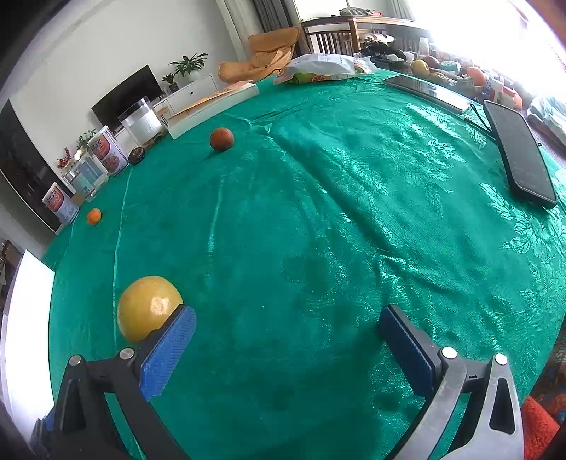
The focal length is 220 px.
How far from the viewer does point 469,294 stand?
9.7 centimetres

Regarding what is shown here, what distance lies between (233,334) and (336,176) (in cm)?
14.8

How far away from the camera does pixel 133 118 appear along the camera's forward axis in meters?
0.336

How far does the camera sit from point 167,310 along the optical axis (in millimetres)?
113

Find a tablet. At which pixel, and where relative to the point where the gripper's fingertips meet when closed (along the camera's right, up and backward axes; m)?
(426, 92), offset (0.227, 0.282, -0.107)

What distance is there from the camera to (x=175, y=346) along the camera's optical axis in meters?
0.086

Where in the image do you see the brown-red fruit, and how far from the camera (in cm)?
(221, 139), 24.6 cm

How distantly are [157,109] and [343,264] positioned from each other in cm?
281.3

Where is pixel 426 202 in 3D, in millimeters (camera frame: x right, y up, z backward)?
(108, 31, -141)

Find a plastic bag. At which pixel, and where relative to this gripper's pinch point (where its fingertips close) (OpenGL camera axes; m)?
(324, 67), offset (0.074, 0.377, -0.188)

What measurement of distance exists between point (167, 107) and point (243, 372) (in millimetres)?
2783

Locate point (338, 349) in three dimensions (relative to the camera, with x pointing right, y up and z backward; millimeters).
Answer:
(29, -58, -107)

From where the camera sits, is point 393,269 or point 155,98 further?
point 155,98

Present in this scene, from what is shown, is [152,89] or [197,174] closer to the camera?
[197,174]

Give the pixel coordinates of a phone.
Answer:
[518, 156]

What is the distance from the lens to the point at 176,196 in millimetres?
232

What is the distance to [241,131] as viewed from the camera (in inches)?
11.11

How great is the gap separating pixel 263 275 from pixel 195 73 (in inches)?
111.90

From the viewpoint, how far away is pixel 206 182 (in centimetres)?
22.8

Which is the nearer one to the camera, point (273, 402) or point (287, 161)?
point (273, 402)

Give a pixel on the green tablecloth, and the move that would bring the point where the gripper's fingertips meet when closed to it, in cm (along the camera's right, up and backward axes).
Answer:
[318, 229], offset (2.2, 4.6, -2.5)

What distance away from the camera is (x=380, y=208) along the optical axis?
0.149 m

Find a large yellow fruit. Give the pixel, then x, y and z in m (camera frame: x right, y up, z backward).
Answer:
[148, 306], at (-0.082, -0.038, -0.107)
